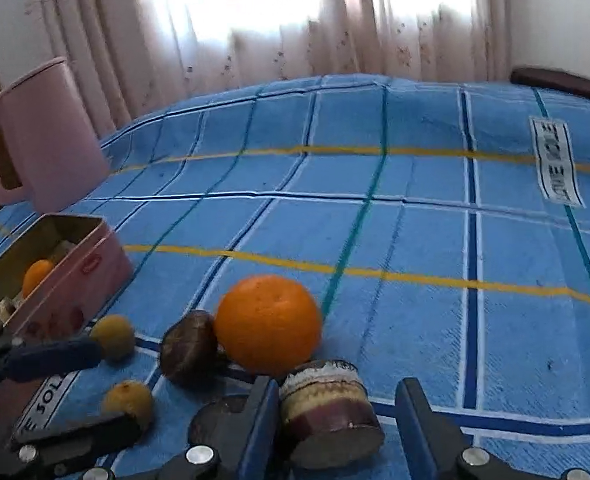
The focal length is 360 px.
Comparing the point at (332, 252) with the point at (461, 2), the object at greater depth is the point at (461, 2).
The z-distance from the camera to the point at (490, 179) is 251 millimeters.
The nearer to the camera, of the point at (347, 231) and the point at (446, 297), is the point at (446, 297).
From the viewpoint of this photo, the point at (499, 427) is 106 millimeters away.
From the lens, the point at (263, 110) is about 389 millimeters away.
